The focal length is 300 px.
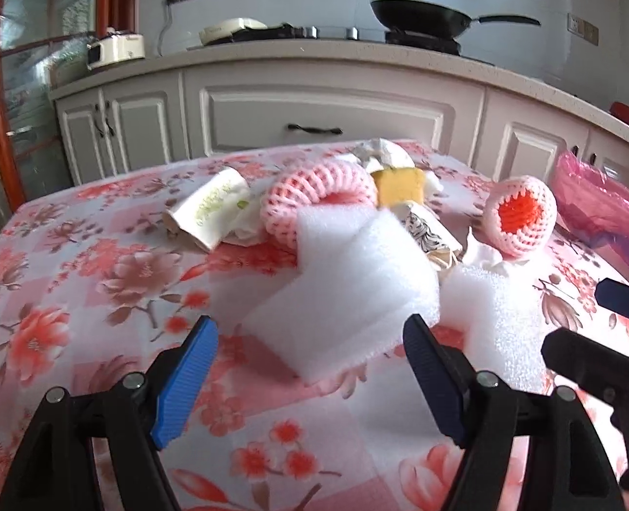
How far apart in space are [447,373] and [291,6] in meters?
1.33

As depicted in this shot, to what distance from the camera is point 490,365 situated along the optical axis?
123 millimetres

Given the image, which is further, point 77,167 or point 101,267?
point 77,167

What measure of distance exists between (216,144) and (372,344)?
0.76 m

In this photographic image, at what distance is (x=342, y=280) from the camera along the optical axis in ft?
0.47

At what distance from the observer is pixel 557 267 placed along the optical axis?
25.6cm

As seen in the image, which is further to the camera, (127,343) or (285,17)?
(285,17)

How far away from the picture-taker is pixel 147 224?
0.29 m

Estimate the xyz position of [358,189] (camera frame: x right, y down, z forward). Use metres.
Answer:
(0.035, -0.053, 0.235)

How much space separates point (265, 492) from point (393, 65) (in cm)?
67.2

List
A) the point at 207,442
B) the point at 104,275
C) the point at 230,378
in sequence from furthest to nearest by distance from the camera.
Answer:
the point at 104,275 > the point at 230,378 > the point at 207,442

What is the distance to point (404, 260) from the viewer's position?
0.15 meters

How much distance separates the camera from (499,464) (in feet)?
0.14

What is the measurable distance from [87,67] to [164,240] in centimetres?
144.9

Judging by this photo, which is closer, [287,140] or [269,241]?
[269,241]

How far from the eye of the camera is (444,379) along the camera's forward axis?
0.262 feet

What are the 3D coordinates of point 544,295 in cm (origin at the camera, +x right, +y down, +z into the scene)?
(21.8, 4.1, 22.2)

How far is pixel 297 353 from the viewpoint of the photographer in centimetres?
15.4

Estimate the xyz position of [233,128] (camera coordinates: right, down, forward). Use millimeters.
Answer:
(-210, -327, 709)

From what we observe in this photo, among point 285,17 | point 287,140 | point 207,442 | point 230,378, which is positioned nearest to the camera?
point 207,442

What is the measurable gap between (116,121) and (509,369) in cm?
112.1

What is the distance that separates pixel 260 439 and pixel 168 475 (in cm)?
5.5

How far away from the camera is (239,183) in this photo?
11.53 inches
